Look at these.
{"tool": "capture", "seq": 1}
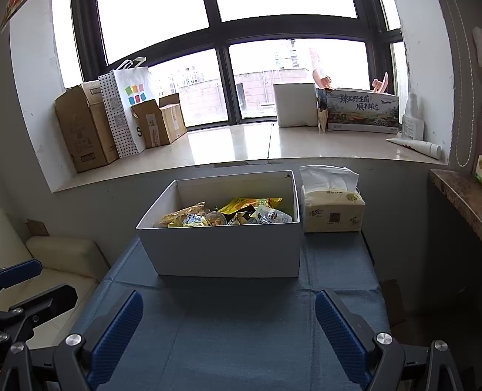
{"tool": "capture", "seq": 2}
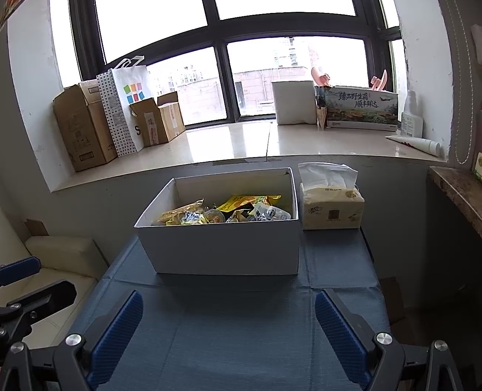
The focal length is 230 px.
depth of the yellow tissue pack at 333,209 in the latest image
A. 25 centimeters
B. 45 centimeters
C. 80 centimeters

B

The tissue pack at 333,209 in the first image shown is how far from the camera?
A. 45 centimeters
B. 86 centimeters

A

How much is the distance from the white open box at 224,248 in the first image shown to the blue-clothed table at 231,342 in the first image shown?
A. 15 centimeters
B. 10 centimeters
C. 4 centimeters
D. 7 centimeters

A

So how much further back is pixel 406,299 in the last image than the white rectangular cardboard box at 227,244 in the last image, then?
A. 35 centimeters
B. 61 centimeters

A

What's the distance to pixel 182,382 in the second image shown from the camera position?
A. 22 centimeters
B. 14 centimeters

A

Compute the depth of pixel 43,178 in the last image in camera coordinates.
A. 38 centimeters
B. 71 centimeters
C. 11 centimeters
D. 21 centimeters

B

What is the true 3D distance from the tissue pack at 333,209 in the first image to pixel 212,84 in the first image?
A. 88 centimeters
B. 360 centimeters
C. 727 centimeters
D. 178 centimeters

A

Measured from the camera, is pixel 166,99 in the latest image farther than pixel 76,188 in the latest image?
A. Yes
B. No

A

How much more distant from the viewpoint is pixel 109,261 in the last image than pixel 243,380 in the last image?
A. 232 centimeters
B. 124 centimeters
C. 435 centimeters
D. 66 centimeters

D

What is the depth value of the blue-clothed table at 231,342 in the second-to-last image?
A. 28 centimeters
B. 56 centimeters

A

